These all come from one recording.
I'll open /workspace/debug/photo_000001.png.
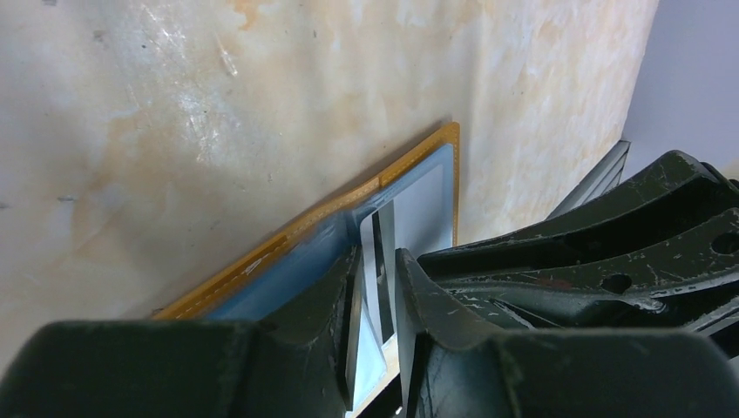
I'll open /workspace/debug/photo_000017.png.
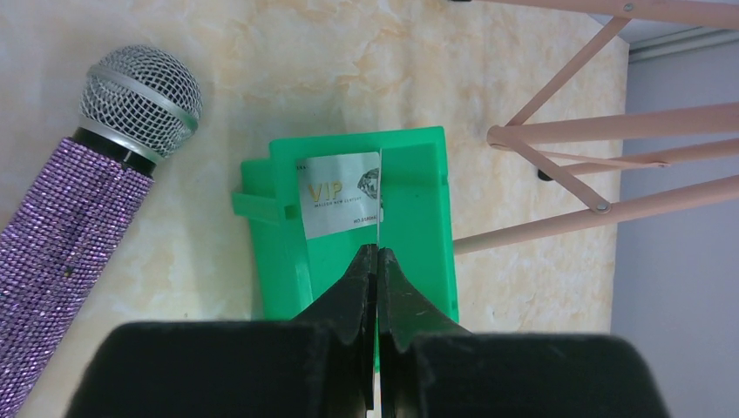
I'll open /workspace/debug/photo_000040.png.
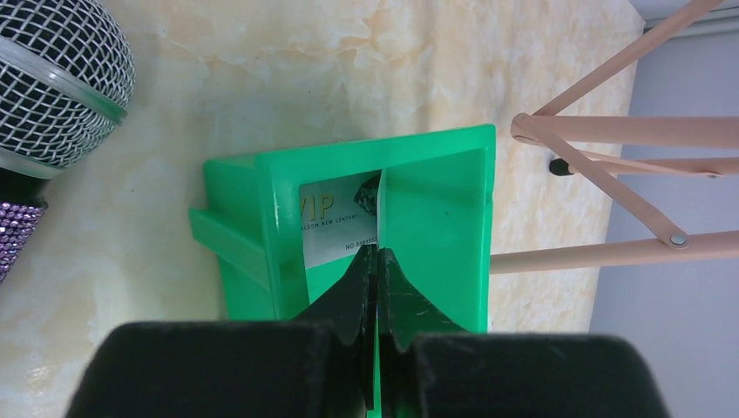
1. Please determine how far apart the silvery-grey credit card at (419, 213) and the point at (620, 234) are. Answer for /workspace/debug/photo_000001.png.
approximately 3.3 in
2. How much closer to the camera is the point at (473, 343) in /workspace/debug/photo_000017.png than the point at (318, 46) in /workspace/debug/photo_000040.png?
6.4 in
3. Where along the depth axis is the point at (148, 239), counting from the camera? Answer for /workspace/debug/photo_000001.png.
approximately 3.8 in
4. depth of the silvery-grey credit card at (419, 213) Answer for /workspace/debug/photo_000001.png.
approximately 7.0 in
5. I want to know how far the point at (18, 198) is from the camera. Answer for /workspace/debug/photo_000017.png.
approximately 7.0 in
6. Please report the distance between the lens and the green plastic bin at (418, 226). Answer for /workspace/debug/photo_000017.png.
approximately 10.5 in
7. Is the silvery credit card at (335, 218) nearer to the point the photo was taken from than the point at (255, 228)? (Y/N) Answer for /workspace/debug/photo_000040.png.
N
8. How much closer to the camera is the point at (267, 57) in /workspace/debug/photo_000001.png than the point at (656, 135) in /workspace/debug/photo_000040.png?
5.5 in
